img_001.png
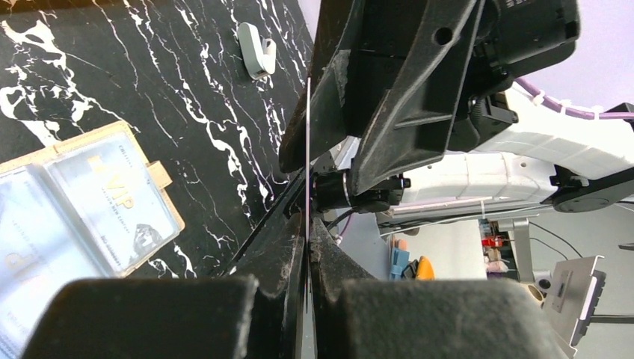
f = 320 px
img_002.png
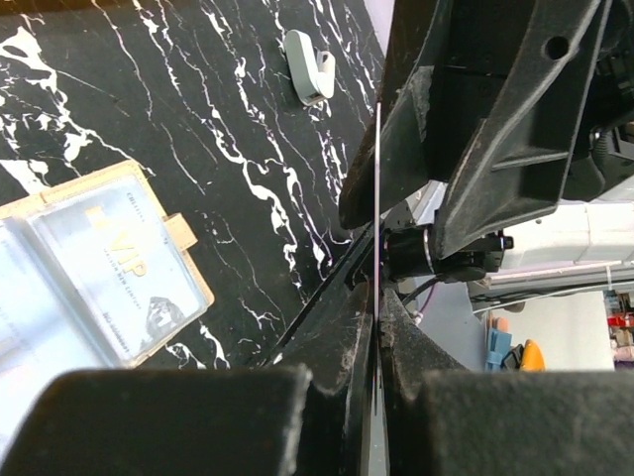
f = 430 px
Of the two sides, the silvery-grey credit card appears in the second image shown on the left.
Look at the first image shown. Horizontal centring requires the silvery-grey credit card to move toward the right.
